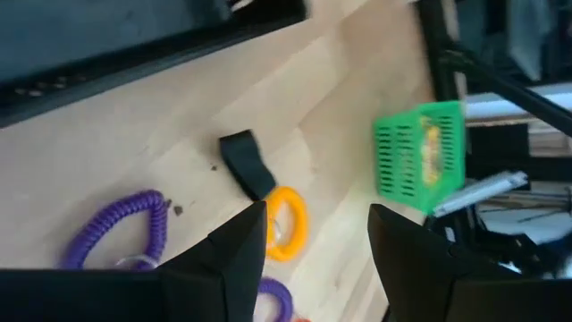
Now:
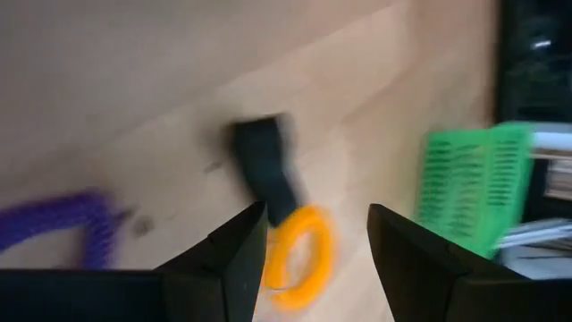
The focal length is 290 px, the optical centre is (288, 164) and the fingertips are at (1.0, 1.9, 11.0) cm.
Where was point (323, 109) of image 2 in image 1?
[283, 118]
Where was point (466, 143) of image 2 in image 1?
[403, 124]
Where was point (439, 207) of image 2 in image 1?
[393, 176]
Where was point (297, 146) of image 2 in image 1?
[267, 147]
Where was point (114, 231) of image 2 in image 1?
[165, 211]
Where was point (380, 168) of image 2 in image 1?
[337, 153]
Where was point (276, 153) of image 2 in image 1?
[256, 154]
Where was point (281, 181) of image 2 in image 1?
[264, 172]
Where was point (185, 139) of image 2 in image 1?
[192, 153]
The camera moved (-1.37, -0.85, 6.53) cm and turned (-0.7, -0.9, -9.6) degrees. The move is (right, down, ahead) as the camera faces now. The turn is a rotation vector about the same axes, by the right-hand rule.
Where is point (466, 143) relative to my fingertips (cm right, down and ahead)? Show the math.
Same point in image 1: (403, 124)
Lens distortion: small
Without the rotation = (403, 124) rotated by (0.7, 0.9, 9.6) degrees = (414, 140)
Disparity in x = 414 − 466 = -52 px
Pixels from centre = 414 − 288 = 126 px
Depth = (focal length × move right − pixels from centre × move ahead) ÷ disparity = (290 × (-1.37) − 126 × 6.53) ÷ (-52) = (-397.3 − 822.78) ÷ (-52) = -1220.08 ÷ (-52) = 23.5 cm
Right of the camera = (x − centre x) × depth ÷ focal length = (466 − 288) × 23.5 ÷ 290 = 14.4 cm
Down from the camera = (y − centre y) × depth ÷ focal length = (143 − 164) × 23.5 ÷ 290 = -1.7 cm
Offset = (right, down, depth) − fingertips = (14.4, -1.7, 23.5) − (1.0, 1.9, 11.0) = (13.4, -3.6, 12.5) cm
Between the fingers? no
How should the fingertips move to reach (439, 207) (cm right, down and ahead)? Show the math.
Same point in image 1: (393, 176)
Lens distortion: small
Without the rotation = (393, 176) rotated by (0.7, 0.9, 9.6) degrees = (395, 190)
Disparity in x = 395 − 439 = -44 px
Pixels from centre = 395 − 288 = 107 px
Depth = (focal length × move right − pixels from centre × move ahead) ÷ disparity = (290 × (-1.37) − 107 × 6.53) ÷ (-44) = (-397.3 − 698.71) ÷ (-44) = -1096.01 ÷ (-44) = 24.9 cm
Right of the camera = (x − centre x) × depth ÷ focal length = (439 − 288) × 24.9 ÷ 290 = 13.0 cm
Down from the camera = (y − centre y) × depth ÷ focal length = (207 − 164) × 24.9 ÷ 290 = 3.7 cm
Offset = (right, down, depth) − fingertips = (13.0, 3.7, 24.9) − (1.0, 1.9, 11.0) = (12.0, 1.8, 13.9) cm
Between the fingers? no
